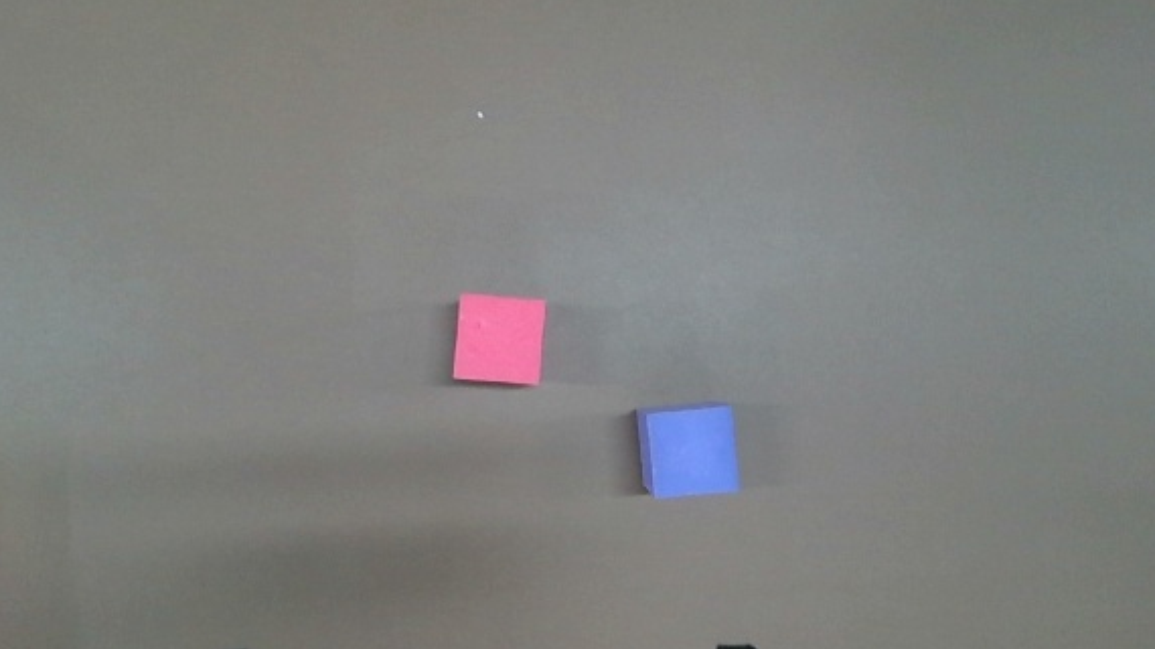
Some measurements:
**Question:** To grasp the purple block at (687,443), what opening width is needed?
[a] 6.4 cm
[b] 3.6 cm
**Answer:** a

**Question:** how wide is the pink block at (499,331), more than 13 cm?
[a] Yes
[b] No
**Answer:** b

